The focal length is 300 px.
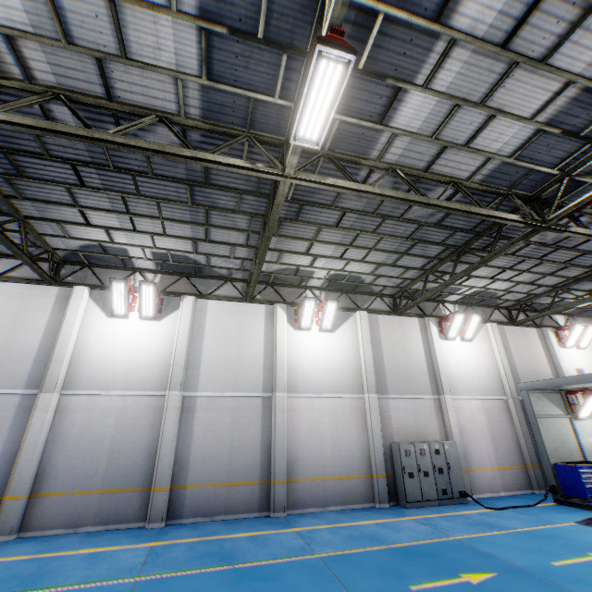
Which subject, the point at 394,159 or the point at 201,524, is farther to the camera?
the point at 201,524

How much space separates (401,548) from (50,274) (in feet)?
48.3

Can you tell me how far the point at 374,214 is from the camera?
9.55 meters

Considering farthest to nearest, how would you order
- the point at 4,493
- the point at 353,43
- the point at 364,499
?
the point at 364,499 > the point at 4,493 > the point at 353,43

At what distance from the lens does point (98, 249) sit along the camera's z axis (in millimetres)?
11344

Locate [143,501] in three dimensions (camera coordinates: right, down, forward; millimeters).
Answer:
(-4976, 6730, 9680)

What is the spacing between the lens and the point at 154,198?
8.80 meters

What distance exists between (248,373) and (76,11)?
35.5ft

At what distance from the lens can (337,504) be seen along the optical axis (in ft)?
36.4

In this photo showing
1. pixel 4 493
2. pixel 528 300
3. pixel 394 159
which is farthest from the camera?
pixel 528 300

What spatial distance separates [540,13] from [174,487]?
14831mm

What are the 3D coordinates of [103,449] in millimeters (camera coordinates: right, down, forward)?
(-6480, 5144, 9945)

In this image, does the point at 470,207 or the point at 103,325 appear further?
the point at 103,325

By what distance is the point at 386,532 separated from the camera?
8.69 metres

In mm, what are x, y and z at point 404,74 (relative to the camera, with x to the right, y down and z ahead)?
(2137, -4356, 5820)

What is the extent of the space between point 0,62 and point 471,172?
35.1 ft

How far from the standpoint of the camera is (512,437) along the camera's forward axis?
46.4 feet

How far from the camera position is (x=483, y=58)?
5.59 metres

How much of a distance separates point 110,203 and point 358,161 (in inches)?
292

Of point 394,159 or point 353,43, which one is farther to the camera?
point 394,159

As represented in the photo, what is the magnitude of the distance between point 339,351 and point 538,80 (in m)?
10.7

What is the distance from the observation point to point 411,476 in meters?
11.5

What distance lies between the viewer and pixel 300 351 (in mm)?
13078
